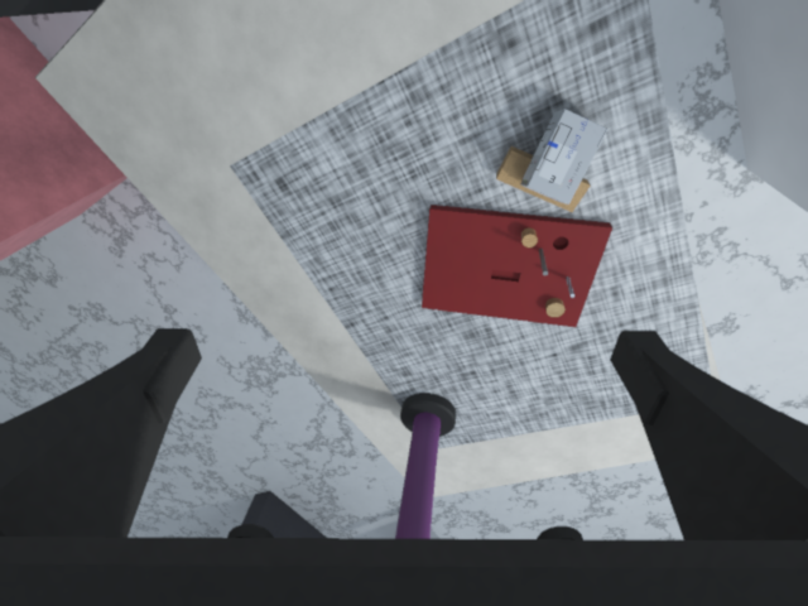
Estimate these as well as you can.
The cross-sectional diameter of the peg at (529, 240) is 16 mm.
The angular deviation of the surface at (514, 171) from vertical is 90°.
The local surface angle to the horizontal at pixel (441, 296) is 0°.
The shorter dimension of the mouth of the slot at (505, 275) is 13 mm.
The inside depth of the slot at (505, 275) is 7 mm.
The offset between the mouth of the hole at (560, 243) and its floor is 10 mm.
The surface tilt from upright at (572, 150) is 70°.
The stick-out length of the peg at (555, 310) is 11 mm.
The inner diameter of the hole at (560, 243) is 17 mm.
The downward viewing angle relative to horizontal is 52°.
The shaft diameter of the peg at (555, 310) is 21 mm.
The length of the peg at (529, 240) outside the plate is 15 mm.
